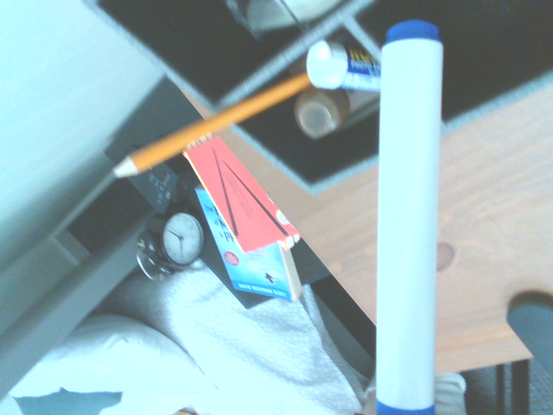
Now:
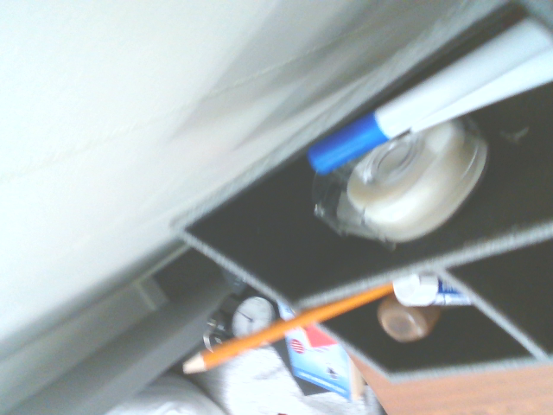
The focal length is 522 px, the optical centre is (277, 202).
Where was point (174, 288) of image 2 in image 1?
[89, 236]
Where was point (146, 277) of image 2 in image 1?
[61, 229]
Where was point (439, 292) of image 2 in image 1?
[348, 71]
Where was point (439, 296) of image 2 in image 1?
[348, 75]
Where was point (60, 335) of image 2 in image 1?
out of view
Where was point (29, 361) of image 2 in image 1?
out of view
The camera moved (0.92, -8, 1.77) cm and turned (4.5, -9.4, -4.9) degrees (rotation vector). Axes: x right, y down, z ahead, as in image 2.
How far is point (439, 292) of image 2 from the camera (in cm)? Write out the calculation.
Match in image 1: (348, 71)
Lens distortion: small
Corrected for the turn = (348, 71) rotated by (-4.5, 9.4, 4.9) degrees = (446, 120)
Disparity in y = 120 − 292 = -172 px
Pixels from centre = 120 − 202 = -82 px
Depth = (focal length × move down − pixels from centre × move ahead) / disparity = (522 × (-8) − (-82) × 1.77) / (-172) = (-4176 − (-145.14)) / (-172) = -4030.86 / (-172) = 23.4 cm
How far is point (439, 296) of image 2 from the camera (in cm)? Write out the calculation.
Match in image 1: (348, 75)
Lens distortion: small
Corrected for the turn = (348, 75) rotated by (-4.5, 9.4, 4.9) degrees = (445, 124)
Disparity in y = 124 − 296 = -172 px
Pixels from centre = 124 − 202 = -78 px
Depth = (focal length × move down − pixels from centre × move ahead) / disparity = (522 × (-8) − (-78) × 1.77) / (-172) = (-4176 − (-138.06)) / (-172) = -4037.94 / (-172) = 23.5 cm
